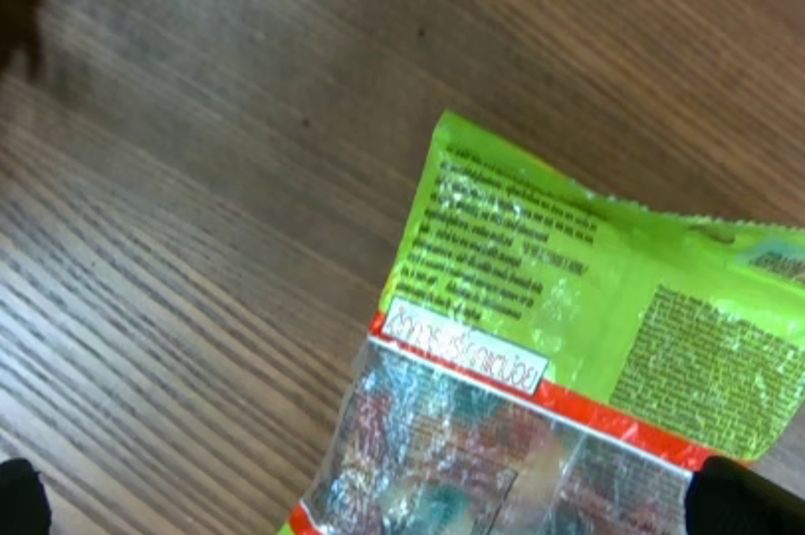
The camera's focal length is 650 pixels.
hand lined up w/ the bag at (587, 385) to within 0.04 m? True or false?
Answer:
False.
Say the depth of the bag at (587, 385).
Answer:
0.190 m.
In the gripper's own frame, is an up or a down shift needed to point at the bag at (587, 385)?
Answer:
Down.
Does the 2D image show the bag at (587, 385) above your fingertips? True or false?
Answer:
True.
